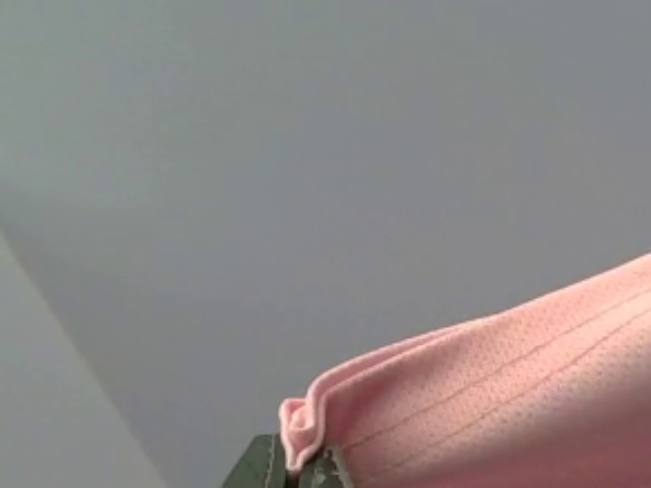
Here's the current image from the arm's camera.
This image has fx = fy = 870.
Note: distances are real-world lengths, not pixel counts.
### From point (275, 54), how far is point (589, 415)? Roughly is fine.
It's about 50 centimetres.

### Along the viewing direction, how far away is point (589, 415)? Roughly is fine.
Close to 14 centimetres.

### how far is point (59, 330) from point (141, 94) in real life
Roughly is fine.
Close to 20 centimetres.

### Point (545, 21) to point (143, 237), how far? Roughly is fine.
I get 32 centimetres.

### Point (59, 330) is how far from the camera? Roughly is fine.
I'd say 69 centimetres.

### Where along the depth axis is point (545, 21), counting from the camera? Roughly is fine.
Somewhere near 56 centimetres.

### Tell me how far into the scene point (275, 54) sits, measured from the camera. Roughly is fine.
Close to 61 centimetres.

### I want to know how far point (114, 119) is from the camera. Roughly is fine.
Around 65 centimetres.

